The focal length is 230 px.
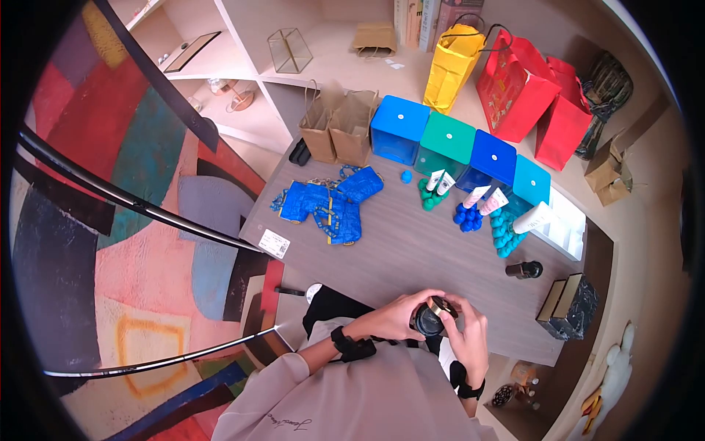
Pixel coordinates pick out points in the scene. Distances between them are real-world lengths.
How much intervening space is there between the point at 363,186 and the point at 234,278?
1.954 feet

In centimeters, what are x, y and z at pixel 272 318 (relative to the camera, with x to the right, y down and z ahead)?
(-44.4, 53.8, 110.2)

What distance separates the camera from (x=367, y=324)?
367mm

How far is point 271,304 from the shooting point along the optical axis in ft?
3.55

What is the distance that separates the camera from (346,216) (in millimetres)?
521

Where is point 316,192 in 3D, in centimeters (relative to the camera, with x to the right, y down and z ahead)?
(-9.1, -6.7, 54.4)

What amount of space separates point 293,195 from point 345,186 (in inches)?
5.32

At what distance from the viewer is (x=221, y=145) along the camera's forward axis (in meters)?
0.76

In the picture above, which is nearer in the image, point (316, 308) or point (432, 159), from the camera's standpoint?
point (432, 159)

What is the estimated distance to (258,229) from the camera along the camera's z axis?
0.57 metres

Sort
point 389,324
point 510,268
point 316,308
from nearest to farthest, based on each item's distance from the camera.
1. point 389,324
2. point 510,268
3. point 316,308

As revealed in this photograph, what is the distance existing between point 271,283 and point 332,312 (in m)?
0.52

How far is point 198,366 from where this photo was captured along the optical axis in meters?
0.47

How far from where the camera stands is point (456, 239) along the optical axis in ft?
1.68

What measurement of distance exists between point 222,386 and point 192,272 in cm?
39.0

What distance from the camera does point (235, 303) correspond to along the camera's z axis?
0.75 meters

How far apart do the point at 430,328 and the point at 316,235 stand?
1.107 feet

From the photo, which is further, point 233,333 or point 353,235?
point 233,333

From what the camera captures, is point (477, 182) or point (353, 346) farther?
point (477, 182)

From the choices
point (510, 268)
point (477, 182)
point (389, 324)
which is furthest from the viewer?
point (477, 182)

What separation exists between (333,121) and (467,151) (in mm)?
309

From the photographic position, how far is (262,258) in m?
0.94

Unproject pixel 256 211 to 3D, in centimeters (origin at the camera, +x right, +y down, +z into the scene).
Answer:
(-27.0, -2.4, 58.7)
